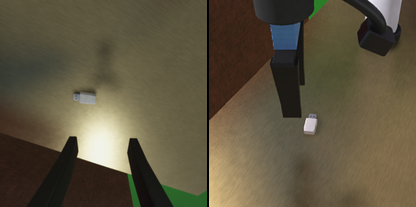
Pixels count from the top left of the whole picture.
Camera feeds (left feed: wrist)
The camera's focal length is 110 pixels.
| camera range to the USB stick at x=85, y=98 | 183 millimeters |
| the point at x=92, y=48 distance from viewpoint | 158 millimeters |
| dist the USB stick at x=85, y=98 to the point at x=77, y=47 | 79 millimeters |
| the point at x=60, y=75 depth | 176 millimeters |
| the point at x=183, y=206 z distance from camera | 1788 millimeters |
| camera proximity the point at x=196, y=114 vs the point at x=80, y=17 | the point at x=80, y=17 |
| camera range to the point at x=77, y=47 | 157 millimeters |
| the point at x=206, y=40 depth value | 151 millimeters |
